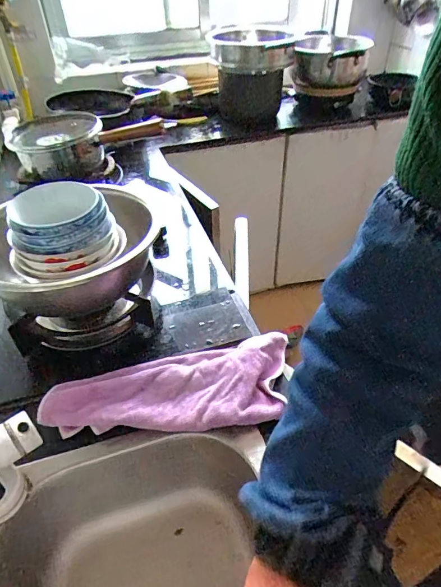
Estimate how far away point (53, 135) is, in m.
0.877
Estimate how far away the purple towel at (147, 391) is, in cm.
54.9
